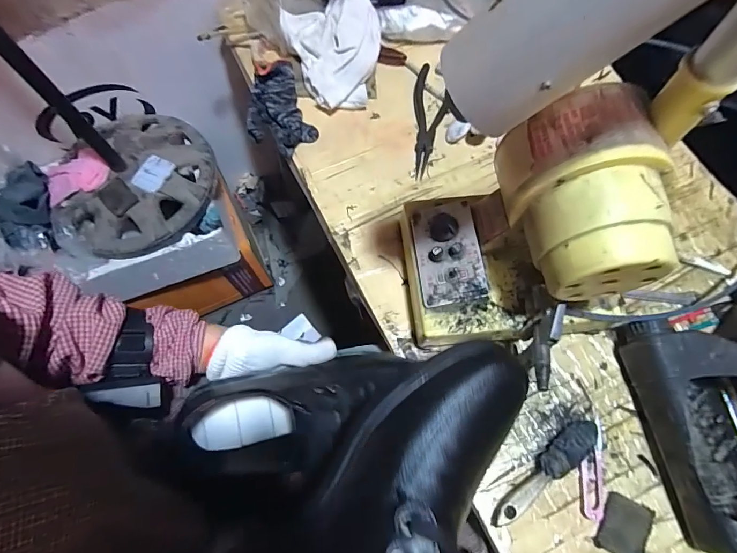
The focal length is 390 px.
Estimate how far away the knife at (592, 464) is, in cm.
40.7
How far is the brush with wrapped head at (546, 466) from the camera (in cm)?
40.1
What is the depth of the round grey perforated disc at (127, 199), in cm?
70.1
